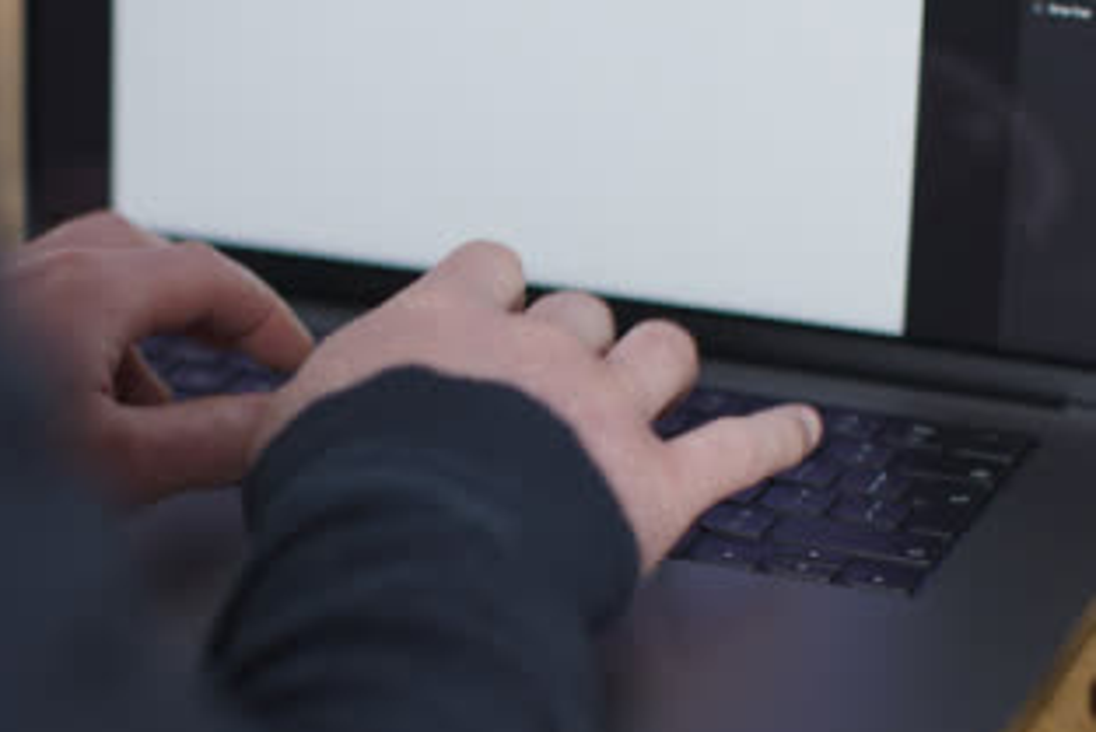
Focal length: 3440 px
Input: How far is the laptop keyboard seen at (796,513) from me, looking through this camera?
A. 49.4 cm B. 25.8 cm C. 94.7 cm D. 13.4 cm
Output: C.
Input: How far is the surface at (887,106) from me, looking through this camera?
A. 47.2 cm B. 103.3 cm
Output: B.
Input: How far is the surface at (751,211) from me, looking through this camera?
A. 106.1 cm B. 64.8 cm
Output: A.
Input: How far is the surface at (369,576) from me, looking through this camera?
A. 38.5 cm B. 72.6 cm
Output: B.
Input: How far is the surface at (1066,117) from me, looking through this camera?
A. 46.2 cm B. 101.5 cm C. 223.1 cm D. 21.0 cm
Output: B.
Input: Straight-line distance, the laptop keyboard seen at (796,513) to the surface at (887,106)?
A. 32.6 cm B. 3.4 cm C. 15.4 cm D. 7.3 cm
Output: C.
